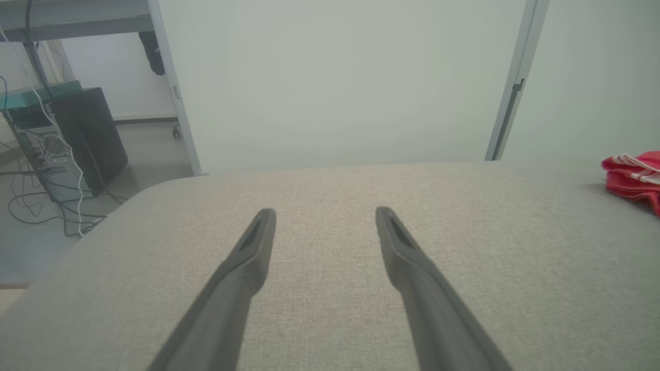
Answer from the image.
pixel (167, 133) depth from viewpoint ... 82.4 inches.
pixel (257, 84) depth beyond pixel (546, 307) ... 15.8 inches.
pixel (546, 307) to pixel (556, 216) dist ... 6.6 inches.
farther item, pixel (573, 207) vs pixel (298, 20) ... Pixel (298, 20).
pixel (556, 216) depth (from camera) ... 13.0 inches.
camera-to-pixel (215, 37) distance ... 22.2 inches.
